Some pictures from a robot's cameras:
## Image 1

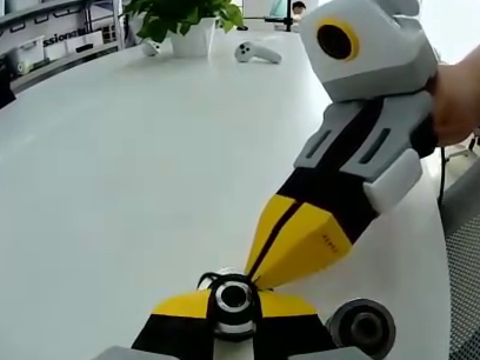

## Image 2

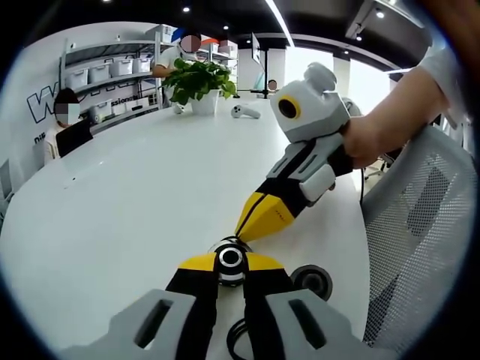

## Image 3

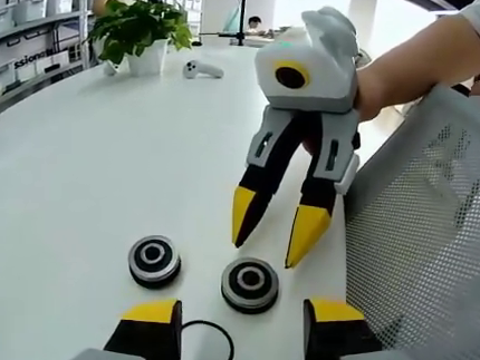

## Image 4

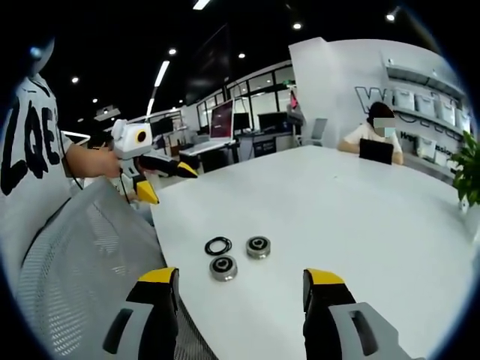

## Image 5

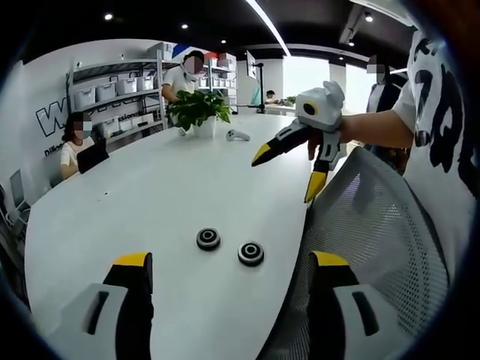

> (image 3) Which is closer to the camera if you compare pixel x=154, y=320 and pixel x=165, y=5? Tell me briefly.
Should be pixel x=154, y=320.
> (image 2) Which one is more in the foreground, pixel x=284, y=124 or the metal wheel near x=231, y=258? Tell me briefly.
The metal wheel near x=231, y=258 is the nearer one.
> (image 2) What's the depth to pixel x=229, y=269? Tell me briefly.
4 in or so.
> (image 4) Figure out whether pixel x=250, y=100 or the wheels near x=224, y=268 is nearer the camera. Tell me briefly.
The wheels near x=224, y=268 sits closer.
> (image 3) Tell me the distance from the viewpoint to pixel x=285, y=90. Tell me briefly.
Somewhere near 7 in.
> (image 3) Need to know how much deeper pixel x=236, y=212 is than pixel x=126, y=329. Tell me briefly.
by 5 in
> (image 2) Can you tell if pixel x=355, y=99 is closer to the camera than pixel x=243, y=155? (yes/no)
no
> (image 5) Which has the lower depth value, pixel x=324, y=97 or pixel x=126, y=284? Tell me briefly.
Pretty sure it's pixel x=126, y=284.
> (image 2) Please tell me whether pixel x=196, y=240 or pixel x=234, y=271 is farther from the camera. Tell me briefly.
Pixel x=196, y=240 sits farther back.
